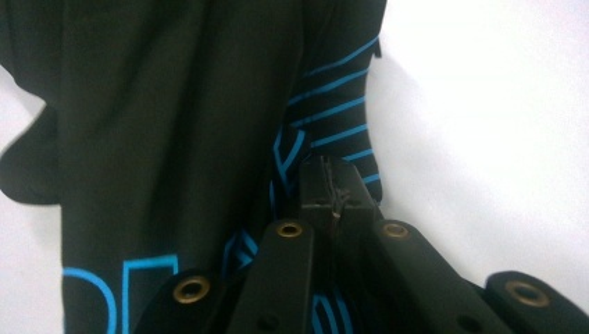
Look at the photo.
Question: Range to the blue-printed fabric near (327,118)? Roughly is fine.
Answer: Roughly 121 mm

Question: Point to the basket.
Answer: I don't see any basket in this image.

